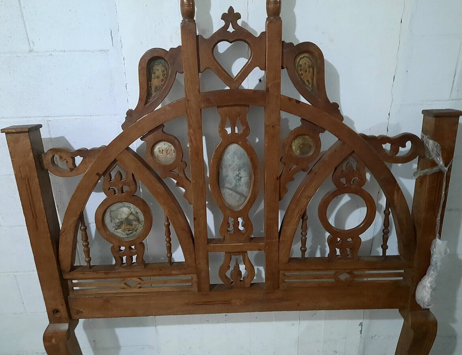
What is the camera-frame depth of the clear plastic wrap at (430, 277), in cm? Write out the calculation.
Opposite edges: (443, 240), (421, 307)
True span parallel to the image plane ≈ 19.0 cm
Span in pixels = √((443 - 421)² + (307 - 240)²) = 71 px
Focal length ≈ 300 px
Distance from the camera = focal length × true span / span in pixels = 300 × 19.0 / 71 = 80.3 cm
